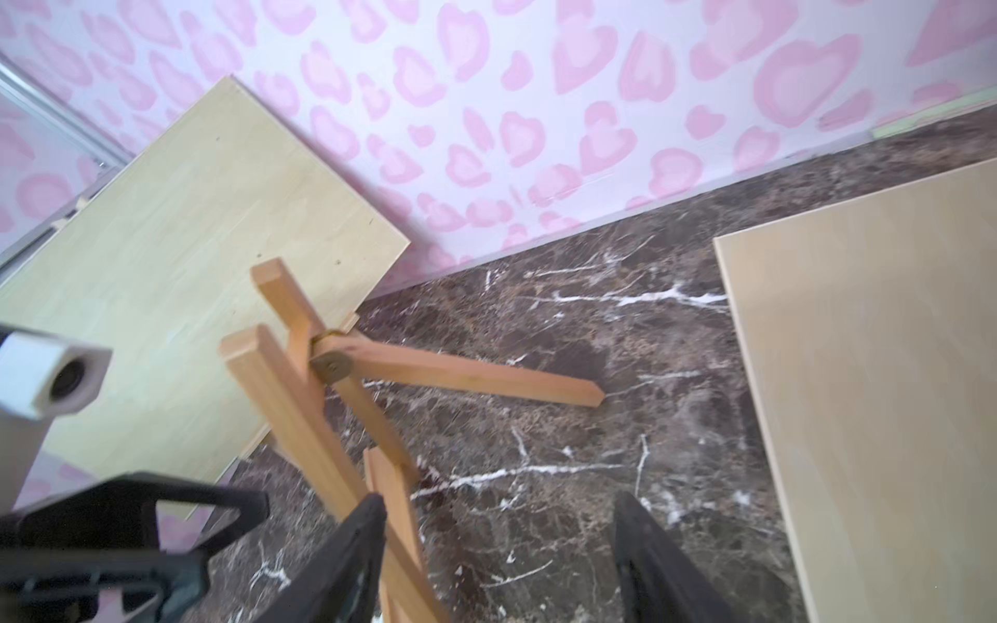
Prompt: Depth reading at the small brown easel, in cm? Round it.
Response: 14 centimetres

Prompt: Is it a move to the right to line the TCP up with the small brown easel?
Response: no

